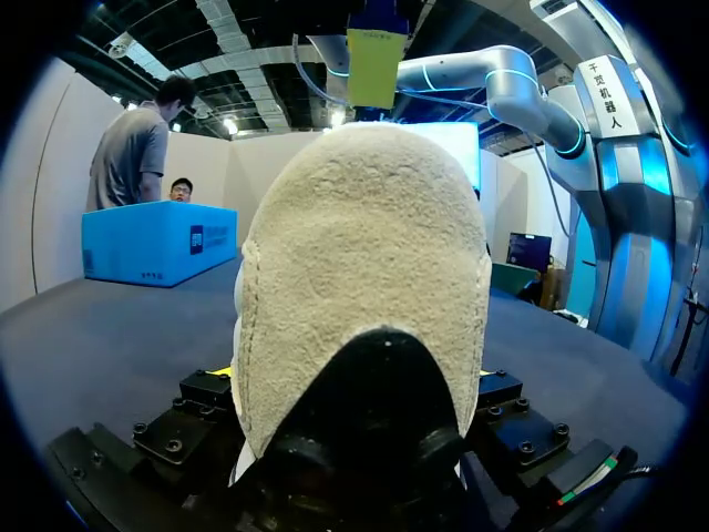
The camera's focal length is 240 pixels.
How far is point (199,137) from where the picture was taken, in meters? ~1.87 meters
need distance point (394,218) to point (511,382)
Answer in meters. ~0.09 meters
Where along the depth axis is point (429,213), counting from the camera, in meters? ~0.06 meters
